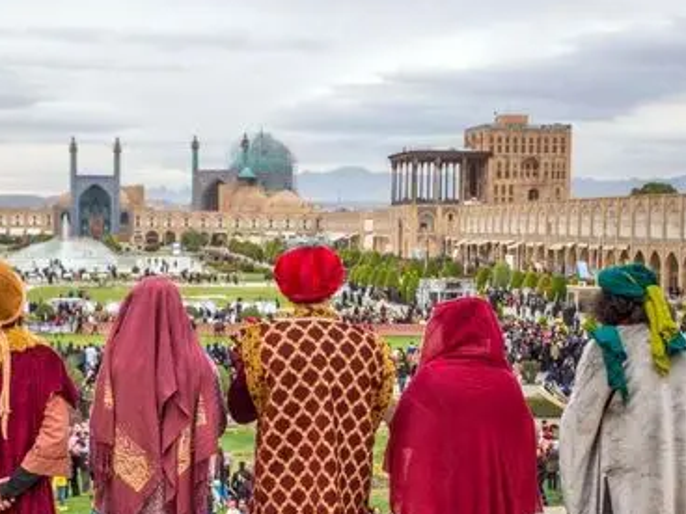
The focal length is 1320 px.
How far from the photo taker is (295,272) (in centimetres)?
334

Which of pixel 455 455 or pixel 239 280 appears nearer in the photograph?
pixel 455 455

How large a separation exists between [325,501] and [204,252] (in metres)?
64.8

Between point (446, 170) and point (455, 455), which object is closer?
point (455, 455)

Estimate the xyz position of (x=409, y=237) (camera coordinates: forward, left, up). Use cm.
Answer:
(5814, -290, 85)

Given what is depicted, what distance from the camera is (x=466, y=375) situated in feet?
10.8

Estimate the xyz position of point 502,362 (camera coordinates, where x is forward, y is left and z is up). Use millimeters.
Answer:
(3353, -403, -267)

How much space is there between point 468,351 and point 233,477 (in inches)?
265

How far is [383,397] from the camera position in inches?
131

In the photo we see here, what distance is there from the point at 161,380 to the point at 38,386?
1.08 feet

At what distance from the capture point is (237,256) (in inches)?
2294

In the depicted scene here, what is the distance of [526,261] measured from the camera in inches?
1749

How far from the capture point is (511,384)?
10.9 feet

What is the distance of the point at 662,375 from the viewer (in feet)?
10.9

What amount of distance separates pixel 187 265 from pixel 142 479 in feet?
155

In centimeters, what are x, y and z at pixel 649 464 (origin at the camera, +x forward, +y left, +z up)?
(330, -76, -52)

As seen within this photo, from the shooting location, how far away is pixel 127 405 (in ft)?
10.3

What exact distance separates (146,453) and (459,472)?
0.77m

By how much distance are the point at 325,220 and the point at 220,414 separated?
246 feet

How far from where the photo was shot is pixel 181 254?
64378 mm

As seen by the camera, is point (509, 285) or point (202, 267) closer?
point (509, 285)

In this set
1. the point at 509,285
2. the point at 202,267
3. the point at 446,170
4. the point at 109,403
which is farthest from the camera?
the point at 446,170

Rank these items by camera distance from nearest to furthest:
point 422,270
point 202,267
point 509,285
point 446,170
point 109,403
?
1. point 109,403
2. point 509,285
3. point 422,270
4. point 202,267
5. point 446,170
